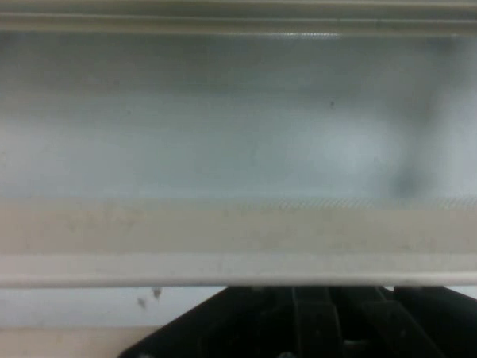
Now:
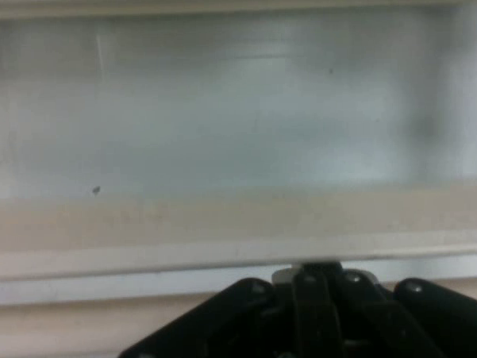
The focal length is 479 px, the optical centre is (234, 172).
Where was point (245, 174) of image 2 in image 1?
[236, 207]
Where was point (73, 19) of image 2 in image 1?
[70, 33]
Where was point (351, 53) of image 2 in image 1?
[353, 87]
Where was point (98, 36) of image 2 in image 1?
[96, 52]
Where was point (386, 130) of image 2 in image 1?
[382, 170]
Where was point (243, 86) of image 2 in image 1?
[240, 115]
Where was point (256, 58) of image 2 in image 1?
[256, 86]
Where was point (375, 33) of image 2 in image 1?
[378, 67]
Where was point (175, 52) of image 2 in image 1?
[174, 75]
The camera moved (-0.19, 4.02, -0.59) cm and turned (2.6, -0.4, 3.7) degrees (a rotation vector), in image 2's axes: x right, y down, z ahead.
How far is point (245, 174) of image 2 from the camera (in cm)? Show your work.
In image 1: (236, 207)
Lens distortion: small
Corrected for the turn = (236, 207) rotated by (-2.6, 0.4, -3.7) degrees = (242, 229)
Parallax in y = 229 - 174 = 55 px
Pixels from centre = 229 - 172 = 57 px
Depth = (focal length * move down - pixels from centre * move ahead) / parallax = (479 * 4.02 - 57 * (-0.59)) / 55 = (1925.58 - (-33.63)) / 55 = 1959.21 / 55 = 35.6 cm
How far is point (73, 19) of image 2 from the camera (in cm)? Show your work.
In image 1: (70, 33)
Lens distortion: small
Corrected for the turn = (70, 33) rotated by (-2.6, 0.4, -3.7) degrees = (68, 67)
Parallax in y = 67 - 19 = 48 px
Pixels from centre = 67 - 172 = -105 px
Depth = (focal length * move down - pixels from centre * move ahead) / parallax = (479 * 4.02 - (-105) * (-0.59)) / 48 = (1925.58 - 61.95) / 48 = 1863.63 / 48 = 38.8 cm
